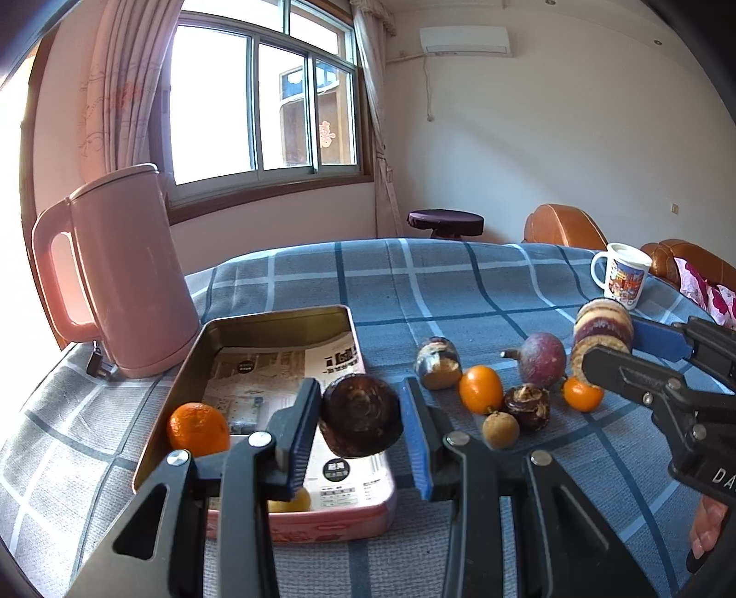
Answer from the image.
<question>Quick one: point (301, 188) nearer the lens than point (473, 136)? Format: JSON</question>
<answer>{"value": true}</answer>
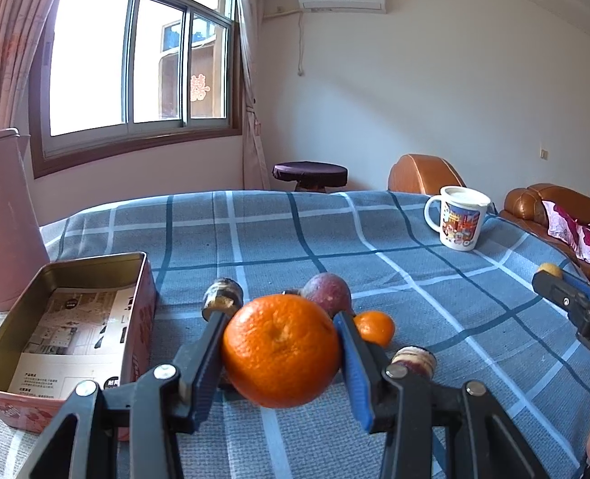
<question>Quick one: point (271, 233) nearer the lens than point (228, 326)? Format: JSON</question>
<answer>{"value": false}</answer>
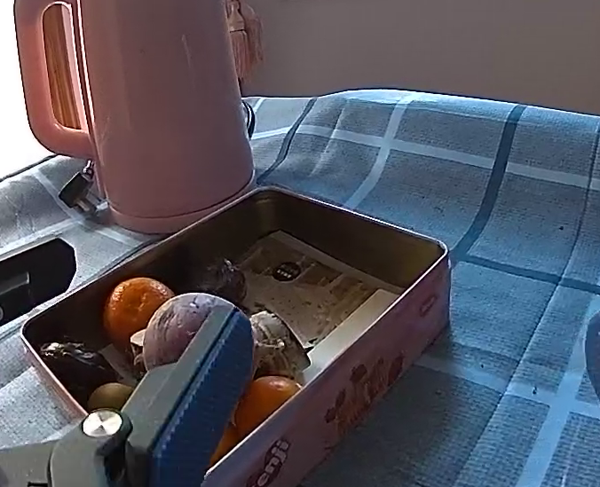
<question>Quick one: point (288, 260) nearer the lens than point (5, 270)? Format: JSON</question>
<answer>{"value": false}</answer>
